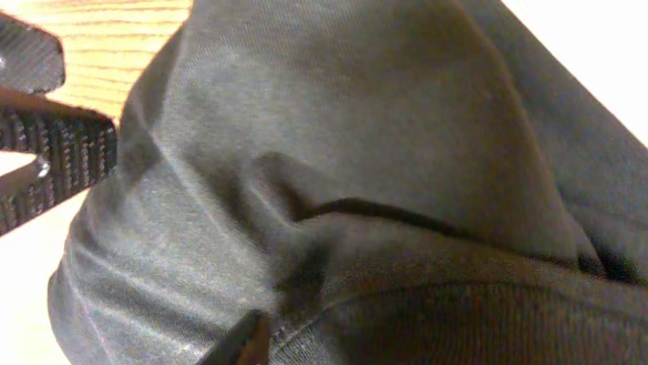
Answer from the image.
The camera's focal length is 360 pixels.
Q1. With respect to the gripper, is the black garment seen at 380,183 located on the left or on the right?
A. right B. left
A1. A. right

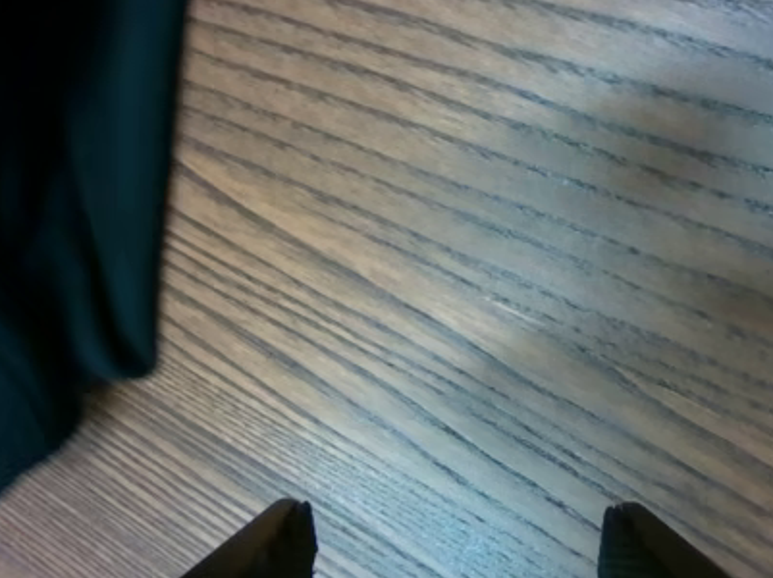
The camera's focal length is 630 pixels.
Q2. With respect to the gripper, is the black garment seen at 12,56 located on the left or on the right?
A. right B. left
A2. B. left

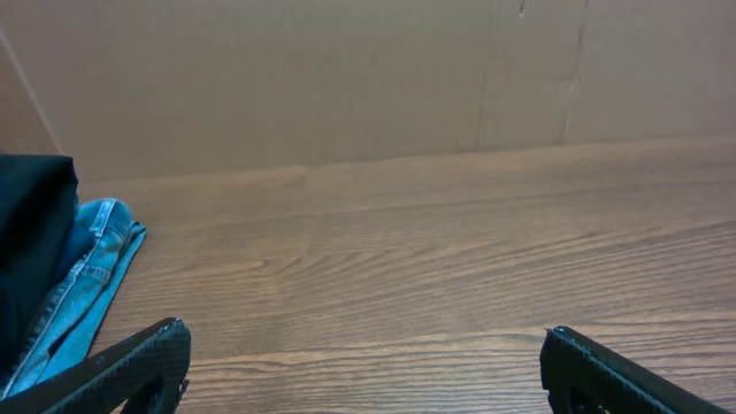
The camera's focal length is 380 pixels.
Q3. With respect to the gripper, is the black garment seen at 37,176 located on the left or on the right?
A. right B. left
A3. B. left

